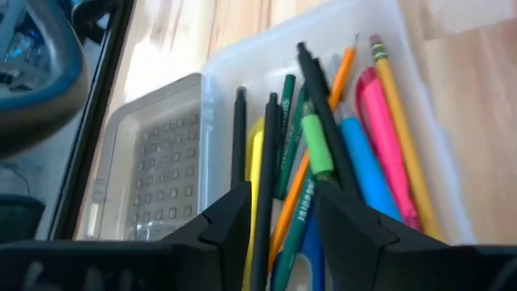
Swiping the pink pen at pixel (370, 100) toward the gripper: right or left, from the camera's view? left
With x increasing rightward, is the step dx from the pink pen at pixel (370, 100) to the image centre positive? no
